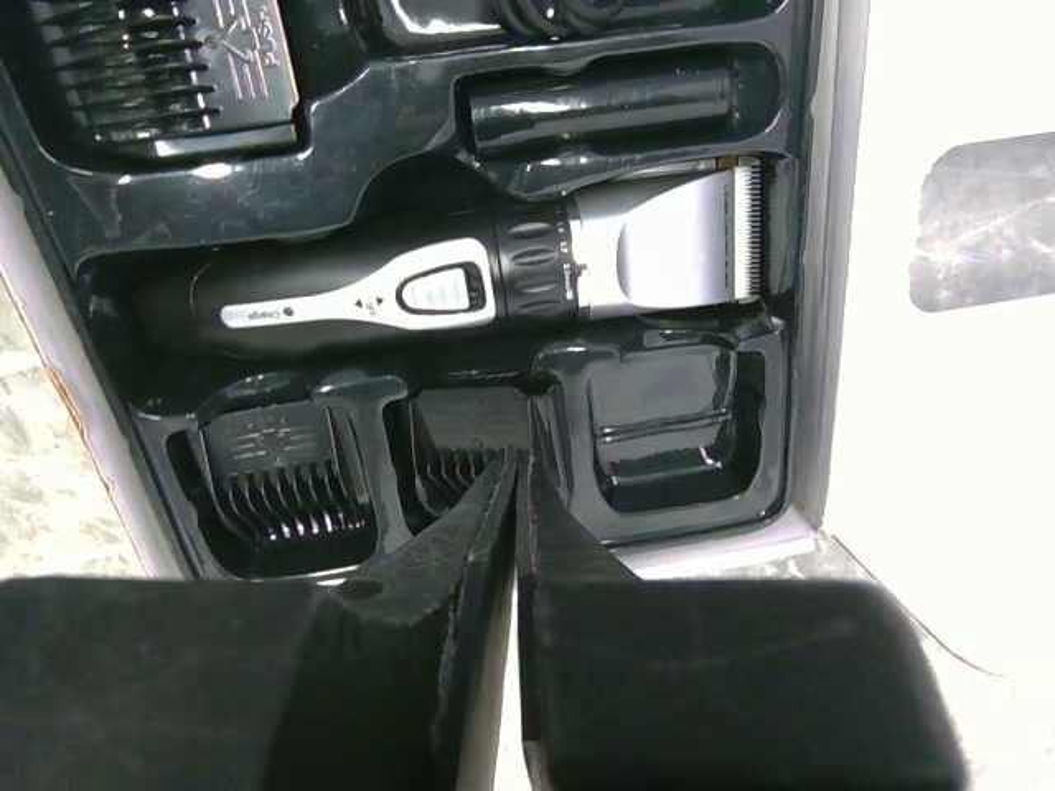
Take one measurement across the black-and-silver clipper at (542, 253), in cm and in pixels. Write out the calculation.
Real span: about 17.8 cm
Edges: (139, 303), (761, 227)
Span in the image = sqrt((761 - 139)^2 + (303 - 227)^2) = 627 px
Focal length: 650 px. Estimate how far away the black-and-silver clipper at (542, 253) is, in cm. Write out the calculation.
Distance = focal length * real span / span in the image = 650 * 17.8 / 627 = 18.5 cm
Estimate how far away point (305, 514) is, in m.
0.202
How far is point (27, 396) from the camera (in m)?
0.227
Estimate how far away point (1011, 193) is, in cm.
22.7
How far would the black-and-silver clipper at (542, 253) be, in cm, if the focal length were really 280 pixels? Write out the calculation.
Distance = focal length * real span / span in the image = 280 * 17.8 / 627 = 7.9 cm
